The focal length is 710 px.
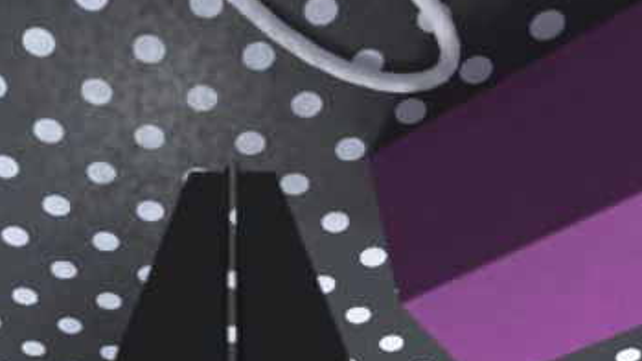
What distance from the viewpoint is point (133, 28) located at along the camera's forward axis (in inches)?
7.93

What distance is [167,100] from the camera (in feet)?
0.717

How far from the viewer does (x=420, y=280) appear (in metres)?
0.193

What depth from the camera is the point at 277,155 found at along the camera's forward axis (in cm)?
23.6

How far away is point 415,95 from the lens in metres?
0.225

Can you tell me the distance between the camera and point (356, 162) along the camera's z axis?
241 mm

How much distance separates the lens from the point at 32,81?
8.26 inches
